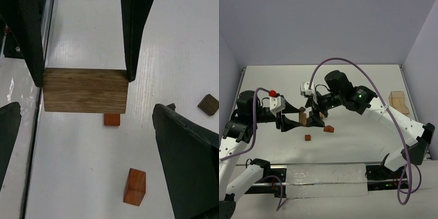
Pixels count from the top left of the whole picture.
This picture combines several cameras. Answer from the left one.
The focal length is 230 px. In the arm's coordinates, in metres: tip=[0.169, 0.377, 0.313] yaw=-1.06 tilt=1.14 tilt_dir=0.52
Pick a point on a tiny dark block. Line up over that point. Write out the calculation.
Tiny dark block: at (209, 105)
Going straight down, the gripper lands at: (87, 112)
Error right in the picture: about 0.209 m
Error up in the picture: about 0.046 m
Picture right, in the arm's axes = (cos(yaw), sin(yaw)) = (cos(-1.06), sin(-1.06)) = (0.489, -0.872)
Picture up, in the arm's axes = (-sin(yaw), cos(yaw)) = (0.872, 0.489)
Move = error right * picture right + error up * picture up = 0.209 * (0.489, -0.872) + 0.046 * (0.872, 0.489) = (0.142, -0.160) m
Goal = tip + move = (0.169, 0.377) + (0.142, -0.160) = (0.311, 0.217) m
Length of the move = sqrt(0.142^2 + (-0.160)^2) = 0.214 m
Lined up to begin with (within 0.02 m)? 0.214 >= 0.02, so no
